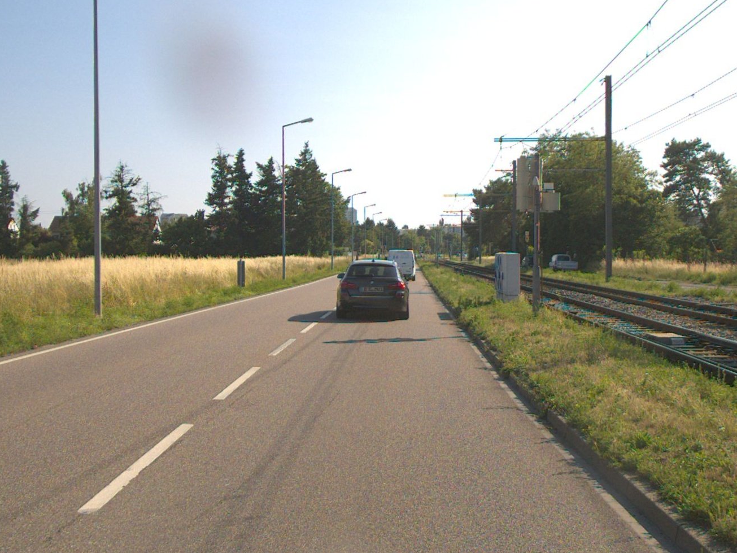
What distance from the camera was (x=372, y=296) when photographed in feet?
71.8

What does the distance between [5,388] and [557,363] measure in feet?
22.0

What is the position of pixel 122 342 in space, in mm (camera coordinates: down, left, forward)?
(1143, 4457, 16628)

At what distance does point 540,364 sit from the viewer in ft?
38.8

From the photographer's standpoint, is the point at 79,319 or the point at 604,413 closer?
the point at 604,413

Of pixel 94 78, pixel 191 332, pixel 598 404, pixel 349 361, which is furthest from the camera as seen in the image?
pixel 94 78

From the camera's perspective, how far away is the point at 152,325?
68.0ft

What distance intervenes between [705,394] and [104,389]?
21.7 ft

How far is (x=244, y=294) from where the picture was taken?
35521 mm

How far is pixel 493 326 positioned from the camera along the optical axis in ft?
60.2

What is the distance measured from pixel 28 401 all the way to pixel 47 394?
574mm

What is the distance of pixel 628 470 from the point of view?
6.41 meters

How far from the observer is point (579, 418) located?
8.06 meters

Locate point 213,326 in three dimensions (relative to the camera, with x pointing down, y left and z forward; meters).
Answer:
(1.08, 3.51, 20.63)

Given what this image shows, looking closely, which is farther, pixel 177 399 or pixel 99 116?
pixel 99 116

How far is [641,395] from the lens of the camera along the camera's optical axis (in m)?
8.76

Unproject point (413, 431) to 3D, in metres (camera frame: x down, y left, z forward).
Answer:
(1.36, -0.42, 8.40)

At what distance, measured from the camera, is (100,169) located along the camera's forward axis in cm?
2043

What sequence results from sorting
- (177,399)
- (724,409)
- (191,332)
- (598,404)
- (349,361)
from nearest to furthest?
(724,409) → (598,404) → (177,399) → (349,361) → (191,332)

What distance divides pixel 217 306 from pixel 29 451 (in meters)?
21.7

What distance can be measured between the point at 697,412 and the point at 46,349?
11.1 meters

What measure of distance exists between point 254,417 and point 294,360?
16.3 ft

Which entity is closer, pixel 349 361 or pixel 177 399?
pixel 177 399
